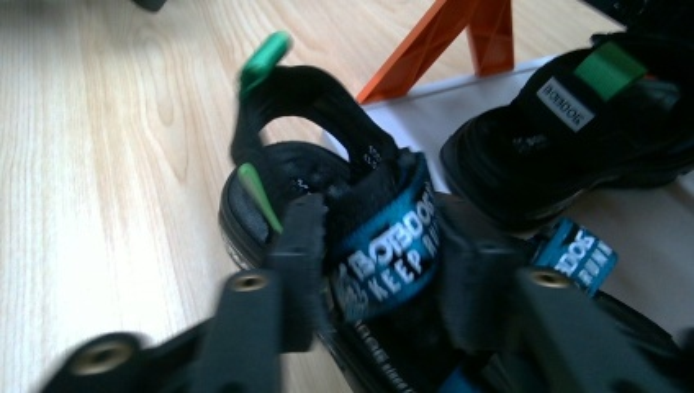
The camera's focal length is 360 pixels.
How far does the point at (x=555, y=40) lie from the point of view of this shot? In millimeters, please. 355 mm.
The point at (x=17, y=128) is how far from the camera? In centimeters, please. Around 20.9 cm.
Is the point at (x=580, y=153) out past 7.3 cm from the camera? yep
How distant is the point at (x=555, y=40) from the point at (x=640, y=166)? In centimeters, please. Around 20.9 cm.
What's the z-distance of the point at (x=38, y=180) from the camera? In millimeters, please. Its depth is about 190 mm.
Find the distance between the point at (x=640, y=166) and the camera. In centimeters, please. Looks like 20.4 cm.
